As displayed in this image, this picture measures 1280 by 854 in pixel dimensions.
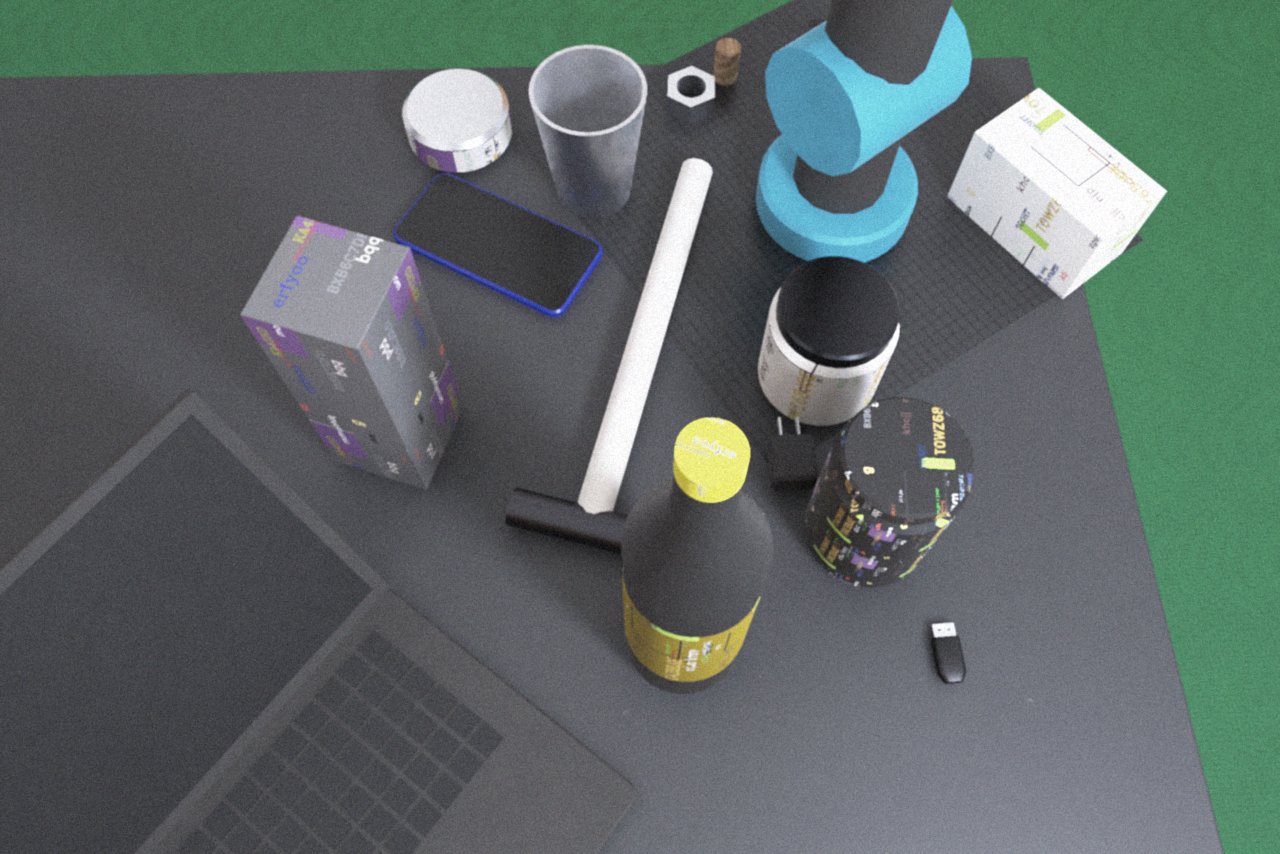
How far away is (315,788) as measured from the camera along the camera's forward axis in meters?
0.64

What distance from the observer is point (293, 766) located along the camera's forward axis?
642 millimetres

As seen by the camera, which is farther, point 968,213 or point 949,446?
point 968,213

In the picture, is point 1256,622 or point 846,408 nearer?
point 846,408

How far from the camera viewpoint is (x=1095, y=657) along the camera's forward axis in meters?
0.69

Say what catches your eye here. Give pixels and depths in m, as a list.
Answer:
- cylinder (727,61): 0.866 m
- cup (590,105): 0.806 m

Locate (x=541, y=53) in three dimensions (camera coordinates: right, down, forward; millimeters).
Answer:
(-199, -753, 2108)

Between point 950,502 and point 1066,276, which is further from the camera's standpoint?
point 1066,276

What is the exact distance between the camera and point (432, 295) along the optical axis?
0.80 metres

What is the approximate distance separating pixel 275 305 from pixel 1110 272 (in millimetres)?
1701

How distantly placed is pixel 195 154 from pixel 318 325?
397 mm

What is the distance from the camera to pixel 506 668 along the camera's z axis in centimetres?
68.1

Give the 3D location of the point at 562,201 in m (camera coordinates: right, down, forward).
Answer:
(-0.062, -0.179, 0.832)

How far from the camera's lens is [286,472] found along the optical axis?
74.0 centimetres

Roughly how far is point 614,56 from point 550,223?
135 millimetres

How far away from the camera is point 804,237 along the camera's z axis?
79.0cm

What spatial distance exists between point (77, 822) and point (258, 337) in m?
0.29

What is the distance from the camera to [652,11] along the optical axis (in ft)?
7.08
